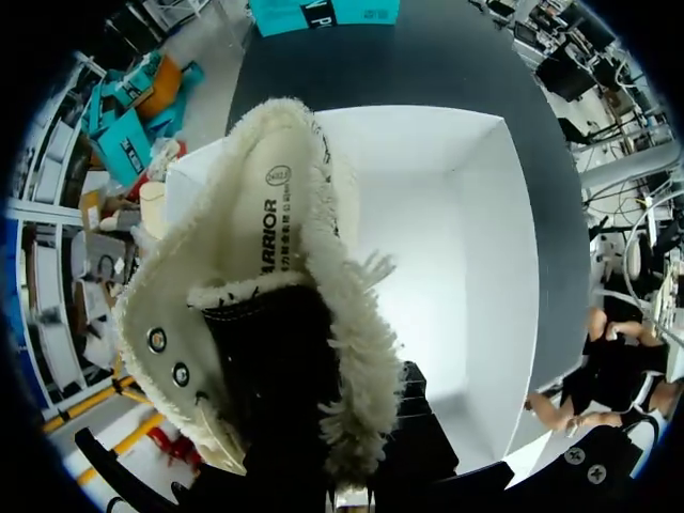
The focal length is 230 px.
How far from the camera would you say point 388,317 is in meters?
0.272

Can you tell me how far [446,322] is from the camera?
0.271 metres

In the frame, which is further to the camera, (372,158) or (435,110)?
(372,158)

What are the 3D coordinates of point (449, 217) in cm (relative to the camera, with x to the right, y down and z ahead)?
(13.1, -5.9, 27.0)

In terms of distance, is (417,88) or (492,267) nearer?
(492,267)

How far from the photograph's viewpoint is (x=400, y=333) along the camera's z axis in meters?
0.272

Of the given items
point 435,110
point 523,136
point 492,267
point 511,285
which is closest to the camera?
point 435,110

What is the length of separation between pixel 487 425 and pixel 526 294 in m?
0.197

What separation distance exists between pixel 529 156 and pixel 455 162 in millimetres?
198

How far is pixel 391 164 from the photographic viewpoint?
0.236m

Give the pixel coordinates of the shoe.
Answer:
(268, 278)

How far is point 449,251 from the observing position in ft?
0.886

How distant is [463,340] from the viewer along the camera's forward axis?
0.271 metres

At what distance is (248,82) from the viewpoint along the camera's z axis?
10.70 inches

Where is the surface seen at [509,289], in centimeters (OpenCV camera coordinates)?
(15.9, 2.6, 18.2)

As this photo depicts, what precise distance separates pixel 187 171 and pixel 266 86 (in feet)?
0.804

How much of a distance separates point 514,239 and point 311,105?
0.315 meters

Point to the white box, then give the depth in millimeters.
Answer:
(470, 278), 267 millimeters

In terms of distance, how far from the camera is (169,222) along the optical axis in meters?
0.141
